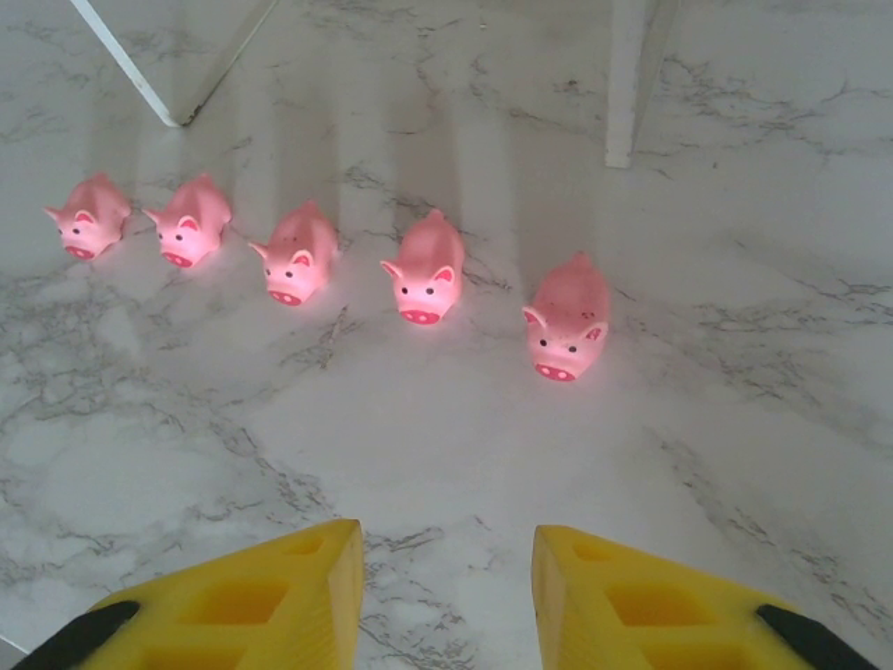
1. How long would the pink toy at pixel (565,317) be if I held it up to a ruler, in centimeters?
4.7cm
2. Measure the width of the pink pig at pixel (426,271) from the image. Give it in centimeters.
3.8cm
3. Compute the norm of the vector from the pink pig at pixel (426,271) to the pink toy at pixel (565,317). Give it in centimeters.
6.3cm
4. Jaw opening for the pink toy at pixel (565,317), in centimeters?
3.1cm
